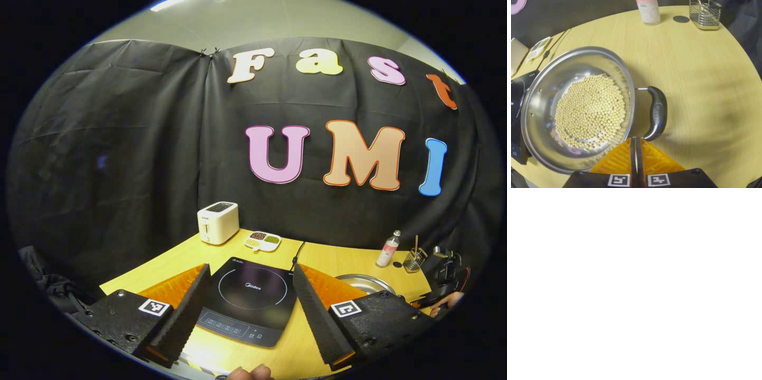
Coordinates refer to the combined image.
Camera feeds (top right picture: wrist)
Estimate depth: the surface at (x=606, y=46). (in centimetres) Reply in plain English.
Looking through the camera, the surface at (x=606, y=46) is about 35 centimetres away.
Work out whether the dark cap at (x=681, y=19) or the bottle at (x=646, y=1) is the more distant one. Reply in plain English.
Between the dark cap at (x=681, y=19) and the bottle at (x=646, y=1), the greater distance from the camera belongs to the dark cap.
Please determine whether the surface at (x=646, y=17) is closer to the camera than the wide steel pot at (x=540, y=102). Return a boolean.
false
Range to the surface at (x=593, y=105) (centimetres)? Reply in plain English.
The depth of the surface at (x=593, y=105) is 25 centimetres.
